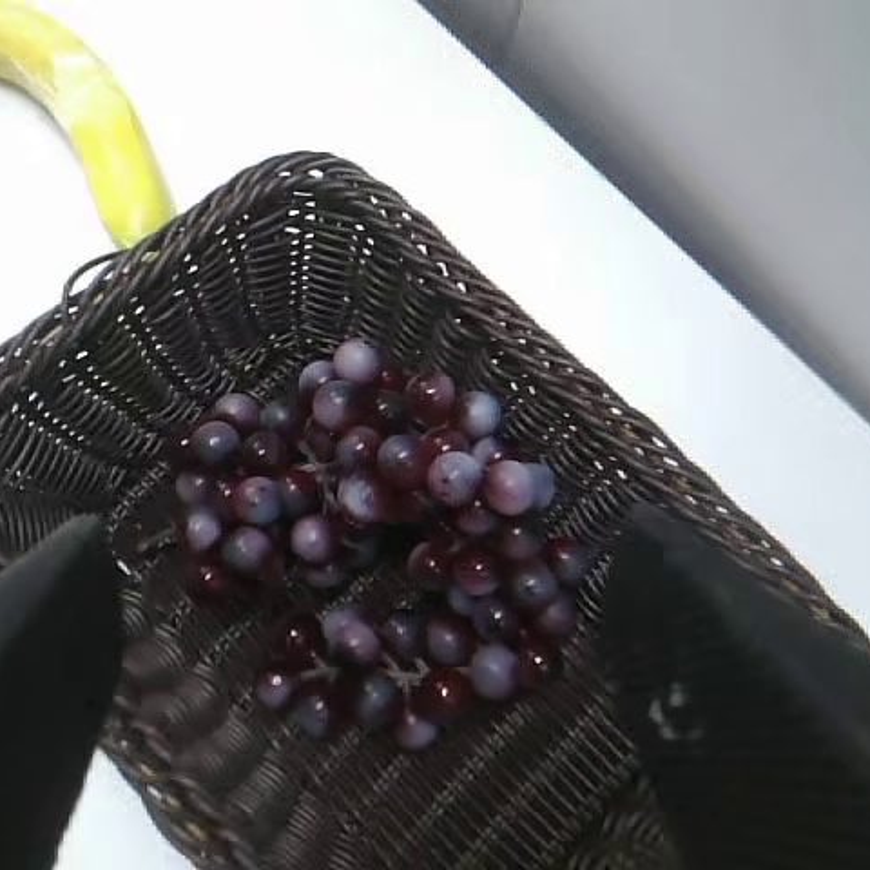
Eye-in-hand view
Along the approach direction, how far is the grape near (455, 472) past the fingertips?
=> About 15.9cm along the axis.
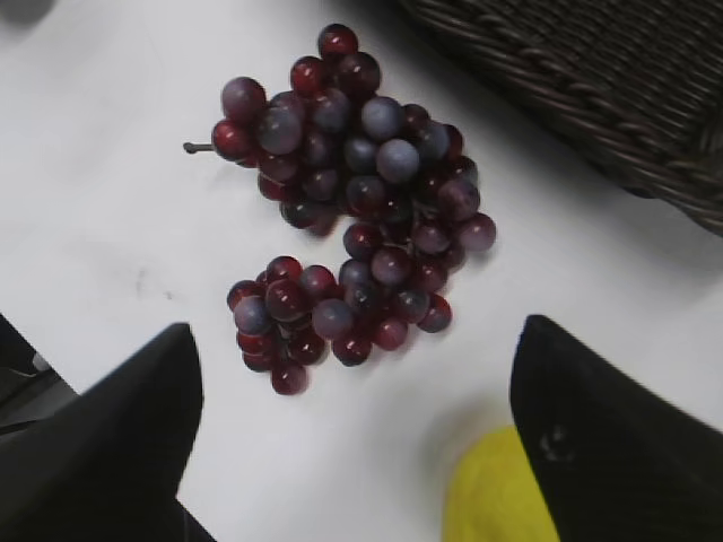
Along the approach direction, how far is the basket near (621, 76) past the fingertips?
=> About 17.6cm along the axis.
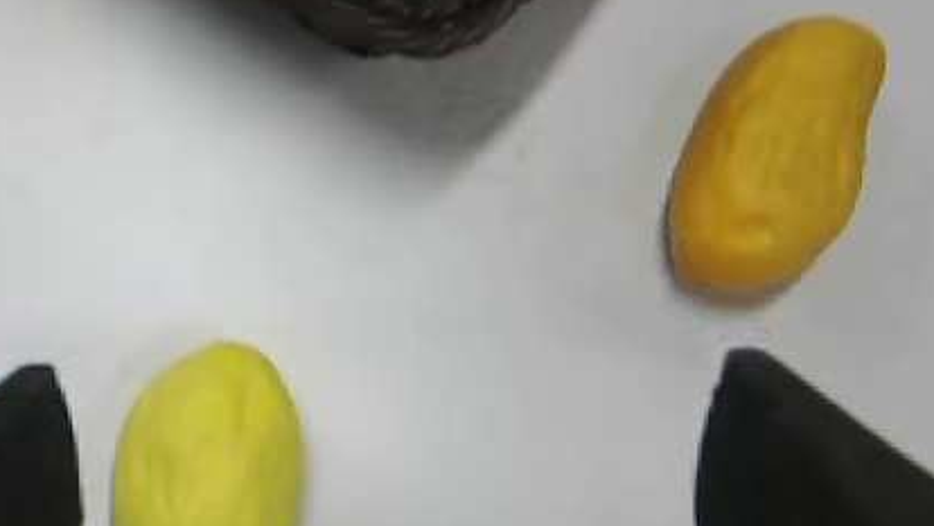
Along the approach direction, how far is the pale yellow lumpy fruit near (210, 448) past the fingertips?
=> About 17.7cm along the axis.
